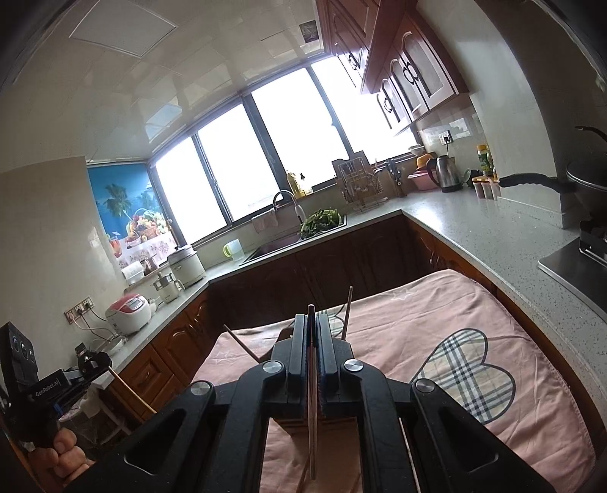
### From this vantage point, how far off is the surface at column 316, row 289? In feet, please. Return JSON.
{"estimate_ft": 5.1}

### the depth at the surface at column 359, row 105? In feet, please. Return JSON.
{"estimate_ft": 5.8}

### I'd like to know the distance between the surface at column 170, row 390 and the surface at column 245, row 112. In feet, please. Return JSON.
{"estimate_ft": 7.8}

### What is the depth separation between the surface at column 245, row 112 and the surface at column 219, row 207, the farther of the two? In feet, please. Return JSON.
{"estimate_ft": 1.1}

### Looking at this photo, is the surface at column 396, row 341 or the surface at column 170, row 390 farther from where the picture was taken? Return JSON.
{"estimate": "surface at column 170, row 390"}

